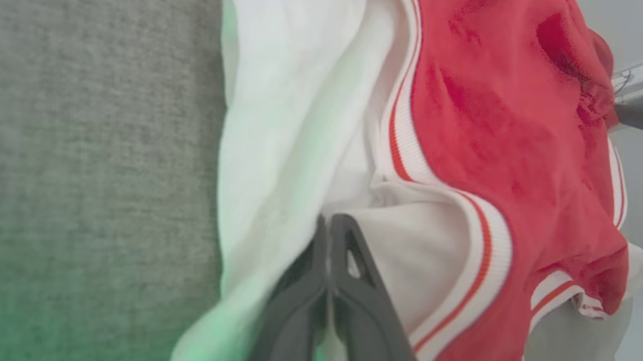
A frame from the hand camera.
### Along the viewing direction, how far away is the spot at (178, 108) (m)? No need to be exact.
approximately 0.08 meters

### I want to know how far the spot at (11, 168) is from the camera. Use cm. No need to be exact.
approximately 7 centimeters

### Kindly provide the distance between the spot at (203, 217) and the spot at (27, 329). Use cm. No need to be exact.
approximately 3 centimeters

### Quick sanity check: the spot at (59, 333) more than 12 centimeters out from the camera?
no

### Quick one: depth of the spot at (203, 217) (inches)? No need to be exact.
approximately 3 inches

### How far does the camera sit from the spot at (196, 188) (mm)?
approximately 86 millimeters

